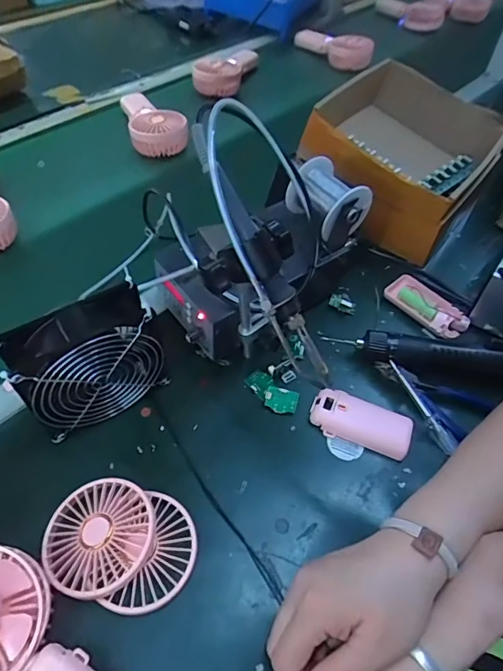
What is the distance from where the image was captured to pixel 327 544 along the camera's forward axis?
14.80 inches

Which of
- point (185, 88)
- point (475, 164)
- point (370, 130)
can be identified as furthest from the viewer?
point (185, 88)

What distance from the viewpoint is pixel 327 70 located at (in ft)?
3.175

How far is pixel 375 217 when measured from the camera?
0.563 m

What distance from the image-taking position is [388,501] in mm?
392

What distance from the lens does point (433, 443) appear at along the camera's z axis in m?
0.435

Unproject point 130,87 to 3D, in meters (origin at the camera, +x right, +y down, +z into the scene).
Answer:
(-0.221, -0.454, 0.834)

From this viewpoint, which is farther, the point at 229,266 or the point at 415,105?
the point at 415,105

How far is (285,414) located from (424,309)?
206 millimetres

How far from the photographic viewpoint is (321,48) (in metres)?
0.949

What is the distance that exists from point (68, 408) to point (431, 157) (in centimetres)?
65.7

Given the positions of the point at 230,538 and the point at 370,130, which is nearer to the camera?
the point at 230,538

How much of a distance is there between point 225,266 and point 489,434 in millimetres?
263

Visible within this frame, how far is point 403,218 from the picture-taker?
1.790ft

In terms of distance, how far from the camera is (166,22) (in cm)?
101.0

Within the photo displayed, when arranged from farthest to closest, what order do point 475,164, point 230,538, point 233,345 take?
point 475,164
point 233,345
point 230,538

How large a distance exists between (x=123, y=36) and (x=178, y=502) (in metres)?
1.155

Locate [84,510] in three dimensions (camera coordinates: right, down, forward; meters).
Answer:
(-0.138, 0.144, 0.376)

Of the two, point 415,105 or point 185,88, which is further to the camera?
point 185,88

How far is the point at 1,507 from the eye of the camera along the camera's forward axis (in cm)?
38.6

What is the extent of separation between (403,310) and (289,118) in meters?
0.467

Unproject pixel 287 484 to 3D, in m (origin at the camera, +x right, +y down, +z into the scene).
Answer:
(0.032, 0.132, 0.405)

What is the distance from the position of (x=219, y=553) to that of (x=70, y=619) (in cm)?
11.6
